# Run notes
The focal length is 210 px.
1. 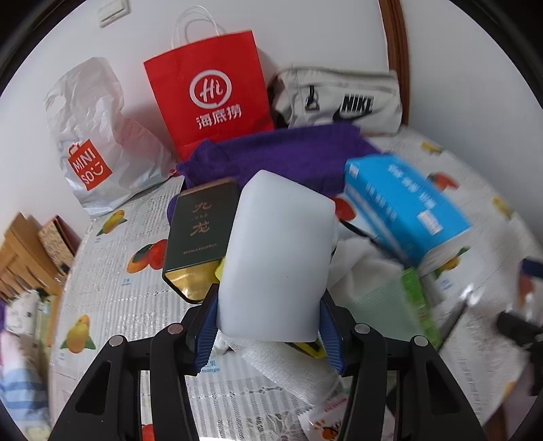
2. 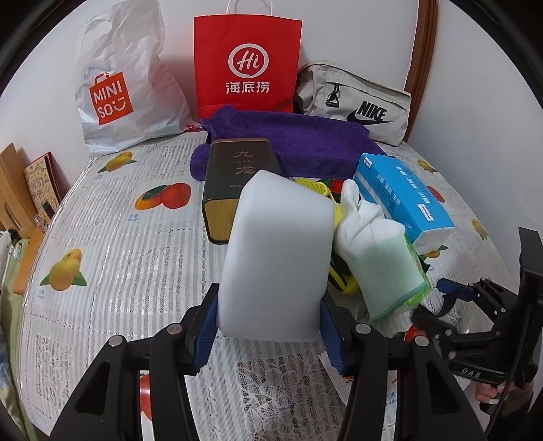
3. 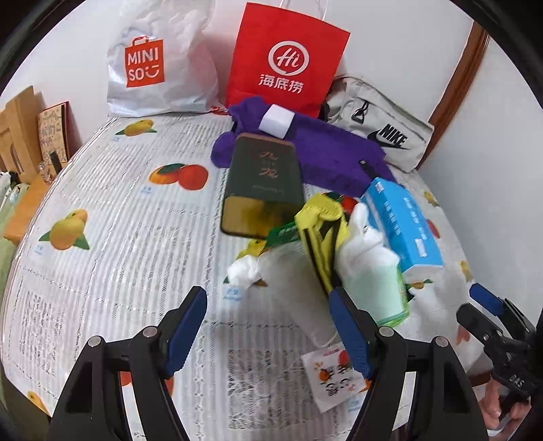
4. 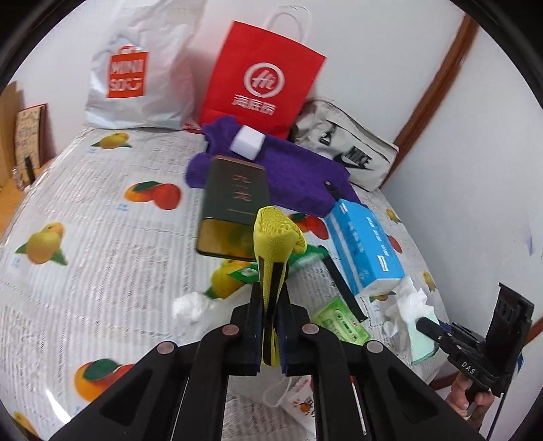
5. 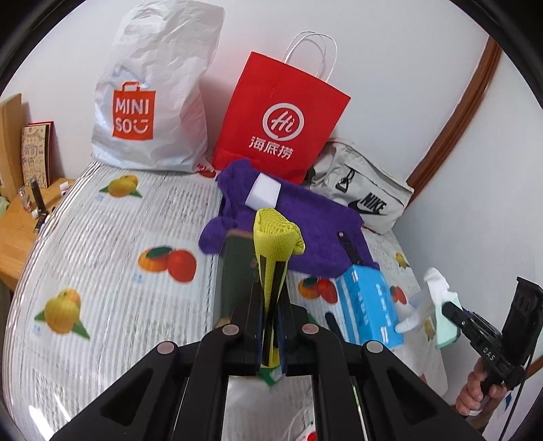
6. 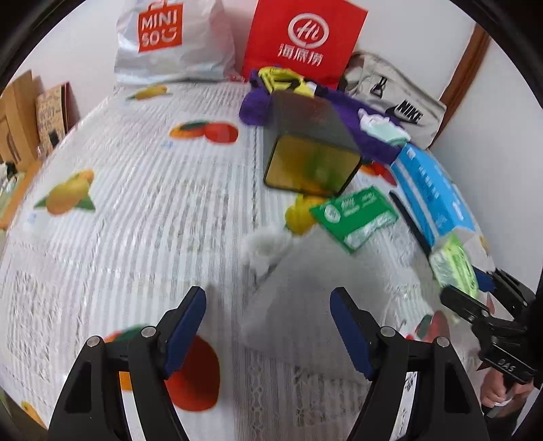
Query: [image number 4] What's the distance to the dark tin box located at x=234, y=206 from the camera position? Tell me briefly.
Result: About 0.209 m from the camera.
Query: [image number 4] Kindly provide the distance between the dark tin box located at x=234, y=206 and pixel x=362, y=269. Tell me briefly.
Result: approx 0.194 m
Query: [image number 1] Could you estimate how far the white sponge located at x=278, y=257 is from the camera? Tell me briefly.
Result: About 0.095 m.
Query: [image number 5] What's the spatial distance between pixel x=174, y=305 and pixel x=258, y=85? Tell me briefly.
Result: They're about 0.388 m apart.
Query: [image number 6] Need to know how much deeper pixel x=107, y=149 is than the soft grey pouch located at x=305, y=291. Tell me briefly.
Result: Roughly 0.029 m.
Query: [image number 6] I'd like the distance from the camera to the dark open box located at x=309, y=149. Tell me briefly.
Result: 0.155 m or so.
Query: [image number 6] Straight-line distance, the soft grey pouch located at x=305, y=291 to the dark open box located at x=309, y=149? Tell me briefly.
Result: Roughly 0.110 m in a straight line.
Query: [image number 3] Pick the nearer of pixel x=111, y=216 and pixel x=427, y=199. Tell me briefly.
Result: Pixel x=111, y=216, by the look of it.
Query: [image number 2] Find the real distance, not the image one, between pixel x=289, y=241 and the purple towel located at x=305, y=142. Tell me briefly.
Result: Approximately 0.347 m.
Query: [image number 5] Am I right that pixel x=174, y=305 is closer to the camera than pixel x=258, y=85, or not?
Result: Yes.
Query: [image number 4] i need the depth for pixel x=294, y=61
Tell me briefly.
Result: Approximately 0.334 m.
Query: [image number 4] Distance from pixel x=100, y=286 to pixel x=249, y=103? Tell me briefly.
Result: About 0.448 m apart.
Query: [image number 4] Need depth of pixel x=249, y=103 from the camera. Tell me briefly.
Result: I'd estimate 0.405 m.
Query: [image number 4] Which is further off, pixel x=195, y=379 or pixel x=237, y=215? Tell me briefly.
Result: It's pixel x=237, y=215.
